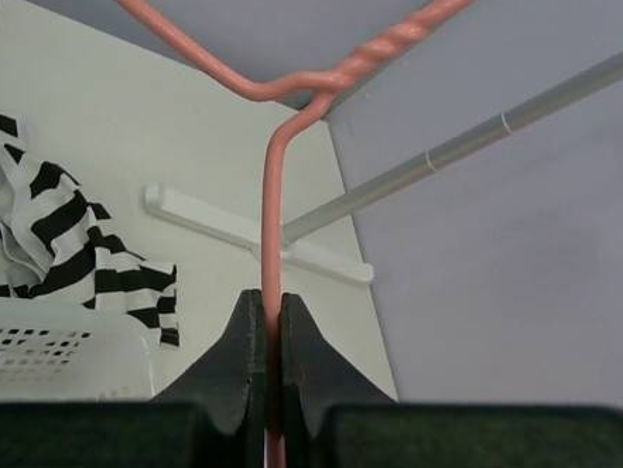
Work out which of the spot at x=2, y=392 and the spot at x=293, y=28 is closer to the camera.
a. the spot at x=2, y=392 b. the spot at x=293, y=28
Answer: a
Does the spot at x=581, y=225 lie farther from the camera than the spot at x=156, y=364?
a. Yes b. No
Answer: a
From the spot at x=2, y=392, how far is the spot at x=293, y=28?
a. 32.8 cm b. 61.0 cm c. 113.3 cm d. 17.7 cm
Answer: b
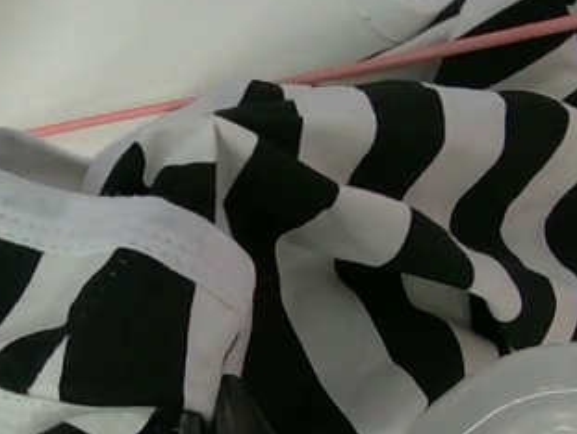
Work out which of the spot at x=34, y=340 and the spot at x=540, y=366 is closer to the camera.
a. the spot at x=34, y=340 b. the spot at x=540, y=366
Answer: a
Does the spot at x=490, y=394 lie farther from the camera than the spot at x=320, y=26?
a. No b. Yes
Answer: a
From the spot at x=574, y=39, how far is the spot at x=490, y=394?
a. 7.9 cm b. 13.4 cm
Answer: b
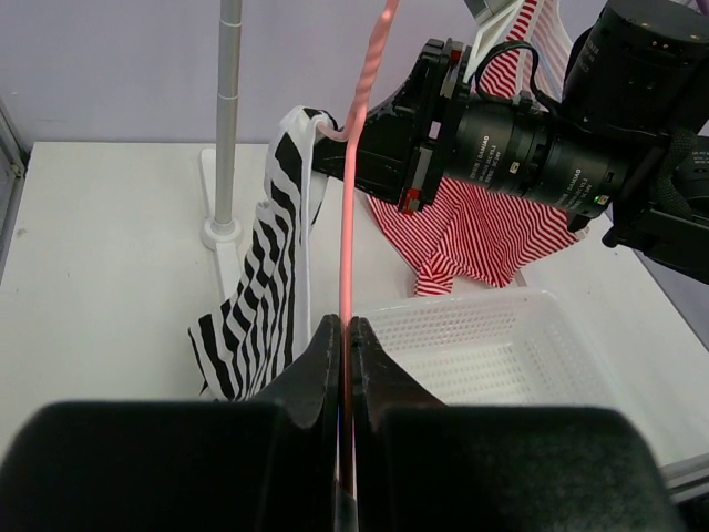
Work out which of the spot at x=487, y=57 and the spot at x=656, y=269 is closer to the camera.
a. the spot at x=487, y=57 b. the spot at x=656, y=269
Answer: a
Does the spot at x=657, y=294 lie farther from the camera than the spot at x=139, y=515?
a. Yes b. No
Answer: a
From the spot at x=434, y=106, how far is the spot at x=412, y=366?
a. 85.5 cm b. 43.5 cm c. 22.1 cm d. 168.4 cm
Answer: b
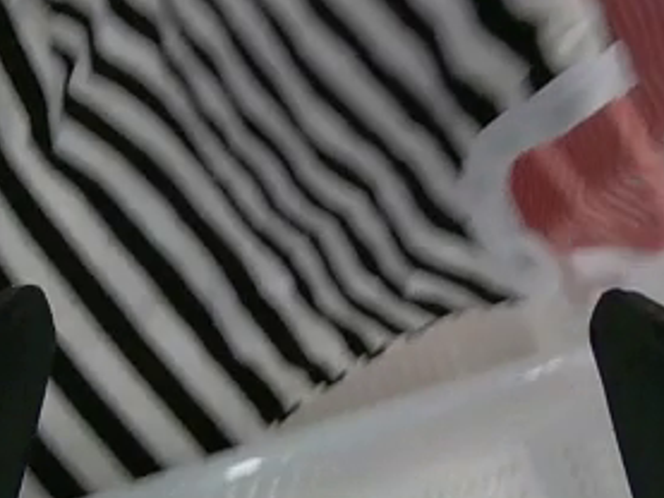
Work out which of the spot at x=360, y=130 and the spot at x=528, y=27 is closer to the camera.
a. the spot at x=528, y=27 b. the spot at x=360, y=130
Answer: a
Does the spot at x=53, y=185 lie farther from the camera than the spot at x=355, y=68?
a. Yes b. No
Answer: a
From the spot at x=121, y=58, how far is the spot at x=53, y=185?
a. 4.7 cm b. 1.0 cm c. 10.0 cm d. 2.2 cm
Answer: c
